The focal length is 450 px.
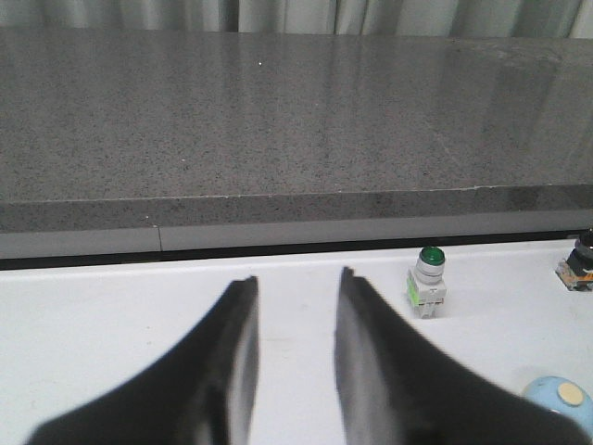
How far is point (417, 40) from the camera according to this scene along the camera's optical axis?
103.5 centimetres

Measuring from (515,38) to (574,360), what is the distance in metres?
0.859

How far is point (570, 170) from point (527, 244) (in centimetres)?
10.8

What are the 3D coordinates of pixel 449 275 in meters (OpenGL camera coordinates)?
(0.185, -0.090, -0.554)

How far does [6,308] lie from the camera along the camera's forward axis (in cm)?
48.2

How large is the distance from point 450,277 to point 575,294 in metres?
0.142

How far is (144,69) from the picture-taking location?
795 millimetres

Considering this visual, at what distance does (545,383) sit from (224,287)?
0.331 m

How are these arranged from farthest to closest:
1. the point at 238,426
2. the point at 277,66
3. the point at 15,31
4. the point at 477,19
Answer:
the point at 477,19 → the point at 15,31 → the point at 277,66 → the point at 238,426

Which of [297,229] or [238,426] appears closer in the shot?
[238,426]

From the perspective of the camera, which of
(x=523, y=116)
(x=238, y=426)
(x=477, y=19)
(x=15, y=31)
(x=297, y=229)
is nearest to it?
(x=238, y=426)

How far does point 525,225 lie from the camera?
0.604 m

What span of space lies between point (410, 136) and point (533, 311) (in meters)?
0.270

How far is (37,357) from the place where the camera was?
17.24 inches

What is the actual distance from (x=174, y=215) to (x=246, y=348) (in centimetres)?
43.3

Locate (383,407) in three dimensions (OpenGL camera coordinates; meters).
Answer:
(0.014, -0.033, -0.074)

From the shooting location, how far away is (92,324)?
0.472 meters

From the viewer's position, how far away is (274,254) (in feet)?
1.871

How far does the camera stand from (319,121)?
0.668 m

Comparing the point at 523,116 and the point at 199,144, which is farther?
the point at 523,116

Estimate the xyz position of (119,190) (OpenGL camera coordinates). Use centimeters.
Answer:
(-19.5, 1.2, -49.9)

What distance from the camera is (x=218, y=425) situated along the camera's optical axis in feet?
0.231
